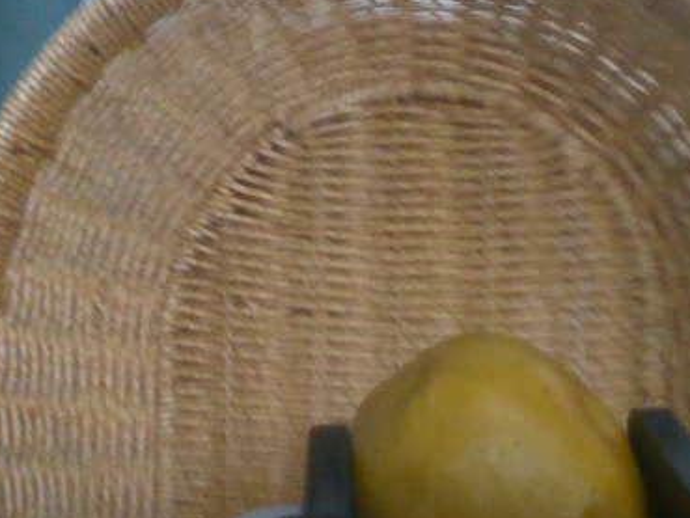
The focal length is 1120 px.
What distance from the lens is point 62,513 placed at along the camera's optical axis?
361 mm

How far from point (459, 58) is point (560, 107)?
36mm

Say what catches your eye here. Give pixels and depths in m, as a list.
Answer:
- yellow fruit (508, 494): 0.156 m

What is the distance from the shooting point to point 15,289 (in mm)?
358

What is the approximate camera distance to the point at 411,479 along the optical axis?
161 millimetres

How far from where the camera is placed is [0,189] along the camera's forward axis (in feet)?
1.148

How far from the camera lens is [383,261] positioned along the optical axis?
0.372 m

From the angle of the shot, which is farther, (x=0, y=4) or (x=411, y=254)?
(x=0, y=4)

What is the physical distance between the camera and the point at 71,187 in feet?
1.196

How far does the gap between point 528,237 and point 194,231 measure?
0.112m

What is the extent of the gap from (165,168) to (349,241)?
0.067 m

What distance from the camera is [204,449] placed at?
1.230ft

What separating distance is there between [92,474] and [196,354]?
52mm

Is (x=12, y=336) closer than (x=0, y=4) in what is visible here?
Yes

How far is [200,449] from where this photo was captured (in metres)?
0.375

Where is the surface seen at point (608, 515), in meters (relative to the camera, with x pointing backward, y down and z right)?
(-0.158, 0.036, 0.036)

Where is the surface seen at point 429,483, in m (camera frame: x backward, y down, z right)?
(-0.159, 0.032, 0.012)
